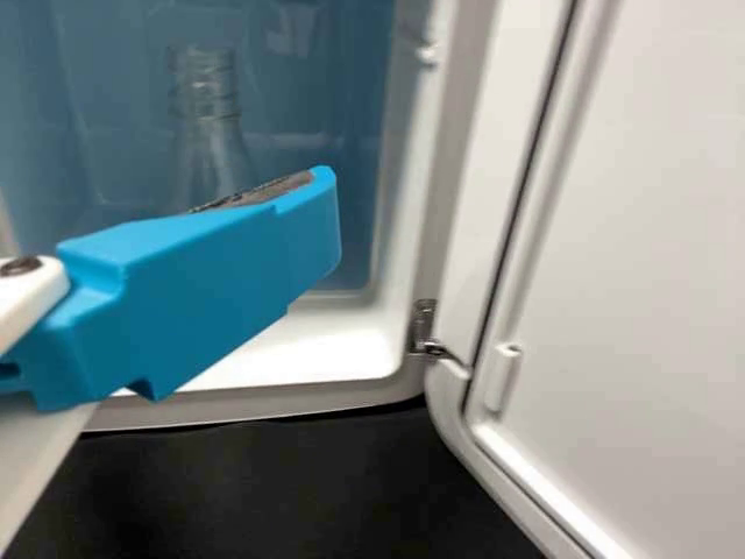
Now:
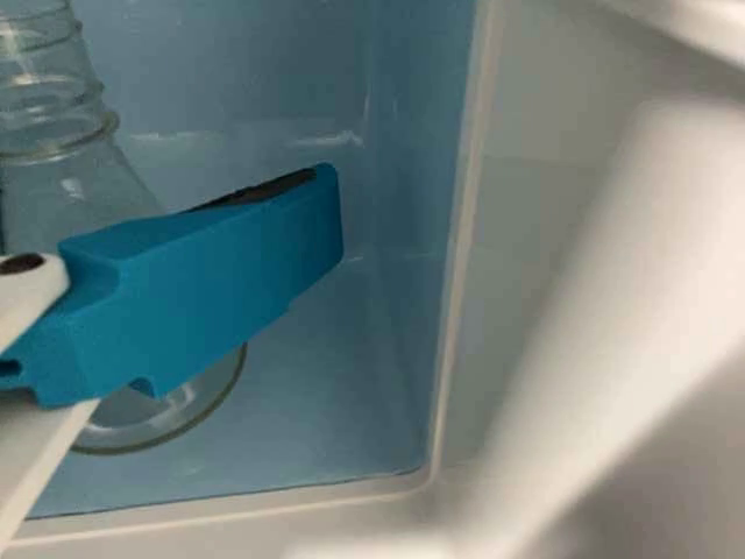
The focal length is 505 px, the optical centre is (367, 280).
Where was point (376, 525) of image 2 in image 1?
[343, 311]
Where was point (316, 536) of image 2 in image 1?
[311, 313]
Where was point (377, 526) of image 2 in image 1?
[343, 311]
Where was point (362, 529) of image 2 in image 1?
[335, 312]
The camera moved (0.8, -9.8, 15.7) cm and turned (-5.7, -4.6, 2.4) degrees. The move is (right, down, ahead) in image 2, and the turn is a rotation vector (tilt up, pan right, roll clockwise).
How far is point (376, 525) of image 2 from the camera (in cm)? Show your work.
Match in image 1: (343, 311)
Lens distortion: small
Corrected for the turn = (343, 311) rotated by (5.7, 4.6, -2.4) degrees = (384, 261)
Shift in y = 261 - 525 = -264 px
Pixels from centre = 261 - 280 = -19 px
Depth = (focal length · move down - pixels from centre · move ahead) / shift = (505 · (-9.8) - (-19) · 15.7) / (-264) = (-4949 - (-298.3)) / (-264) = -4650.7 / (-264) = 17.6 cm
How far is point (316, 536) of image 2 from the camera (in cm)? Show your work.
Match in image 1: (311, 313)
Lens distortion: small
Corrected for the turn = (311, 313) rotated by (5.7, 4.6, -2.4) degrees = (352, 264)
Shift in y = 264 - 536 = -272 px
Pixels from centre = 264 - 280 = -16 px
Depth = (focal length · move down - pixels from centre · move ahead) / shift = (505 · (-9.8) - (-16) · 15.7) / (-272) = (-4949 - (-251.2)) / (-272) = -4697.8 / (-272) = 17.3 cm
